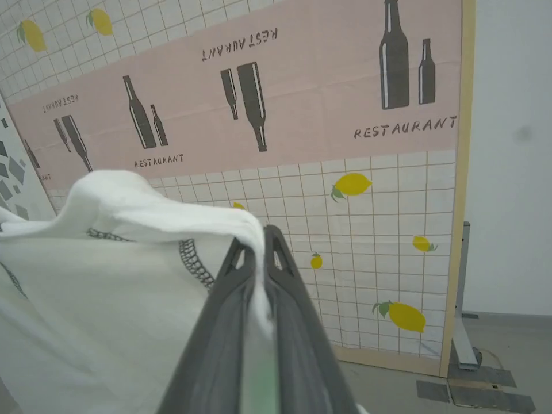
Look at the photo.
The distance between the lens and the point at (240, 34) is 54.6 centimetres.
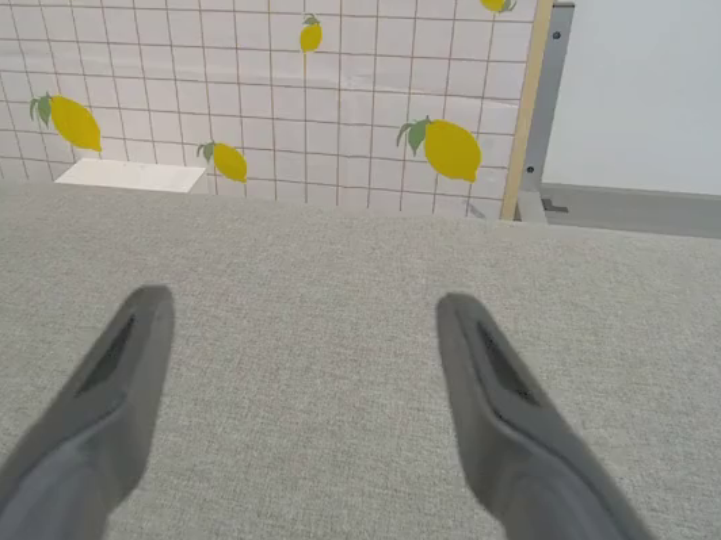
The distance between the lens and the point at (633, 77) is 106.2 centimetres.
